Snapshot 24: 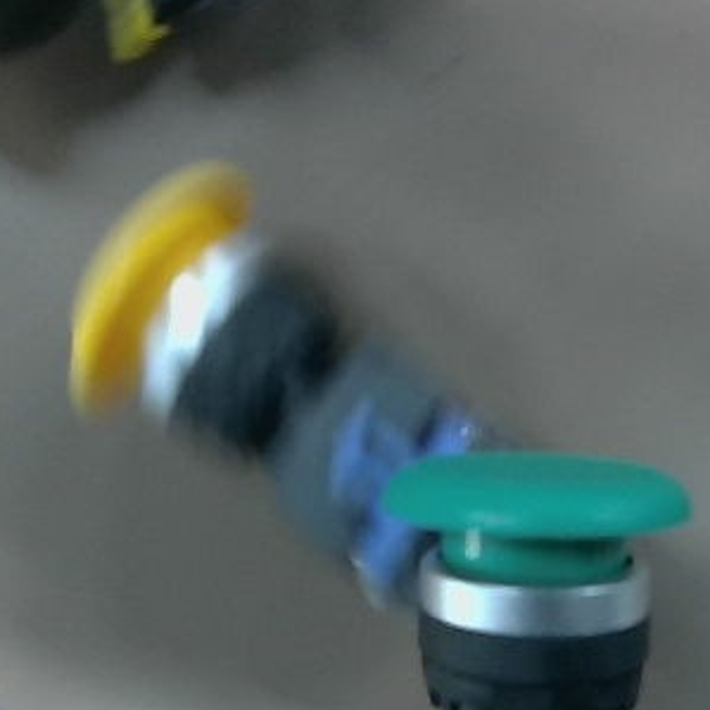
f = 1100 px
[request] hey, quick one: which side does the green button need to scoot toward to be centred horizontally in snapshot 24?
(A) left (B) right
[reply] A
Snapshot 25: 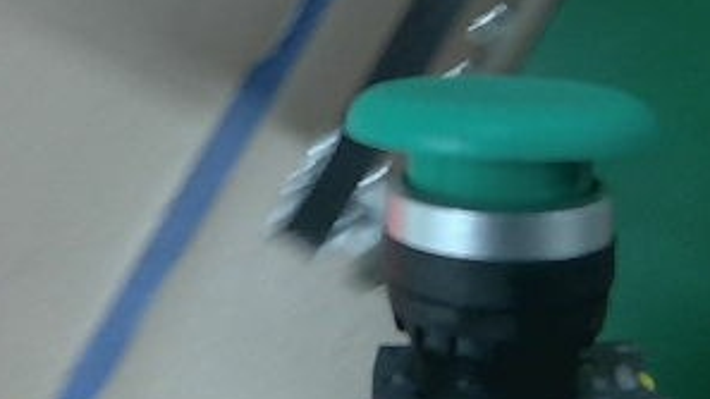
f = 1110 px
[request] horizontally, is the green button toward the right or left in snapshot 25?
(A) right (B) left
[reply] A
